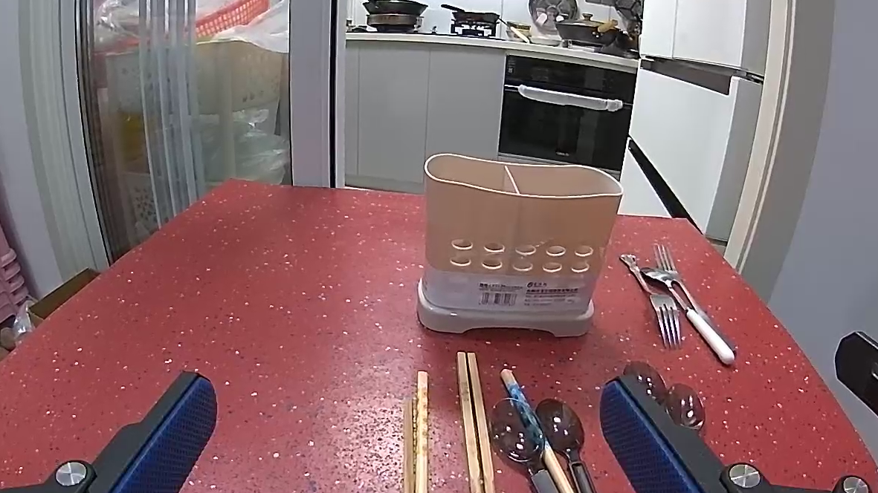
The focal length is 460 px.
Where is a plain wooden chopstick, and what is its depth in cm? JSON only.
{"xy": [473, 364], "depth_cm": 33.3}
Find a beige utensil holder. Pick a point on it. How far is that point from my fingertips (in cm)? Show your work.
Where the fingertips would meet: pixel (405, 363), depth ≈ 13.1 cm
Beige utensil holder: pixel (518, 237), depth ≈ 33.3 cm
Forward = object depth - fingertip depth = 33.3 - 13.1 = 20.2 cm
Right of the fingertips ≈ 8.3 cm
Down from the fingertips ≈ -4.0 cm
Total distance = sqrt(forward^2 + right^2 + down^2) = sqrt(20.2^2 + 8.3^2 + (-4.0)^2) = 22.2 cm
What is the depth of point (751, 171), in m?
0.481
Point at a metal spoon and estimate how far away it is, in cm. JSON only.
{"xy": [559, 422], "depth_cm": 28.1}
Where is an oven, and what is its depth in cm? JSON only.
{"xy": [563, 110], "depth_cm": 182.9}
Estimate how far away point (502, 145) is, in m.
1.983
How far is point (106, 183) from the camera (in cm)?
94.2
